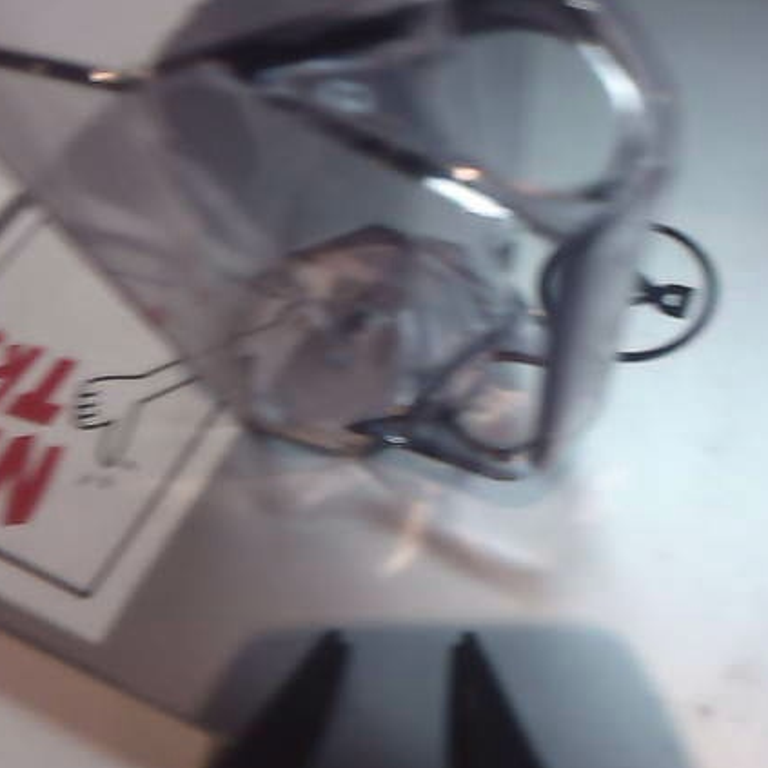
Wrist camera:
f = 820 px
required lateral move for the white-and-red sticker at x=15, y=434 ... left
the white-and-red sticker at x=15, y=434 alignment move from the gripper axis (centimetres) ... 9 to the left, 3 down
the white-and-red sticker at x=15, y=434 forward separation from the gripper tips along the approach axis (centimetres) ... 8
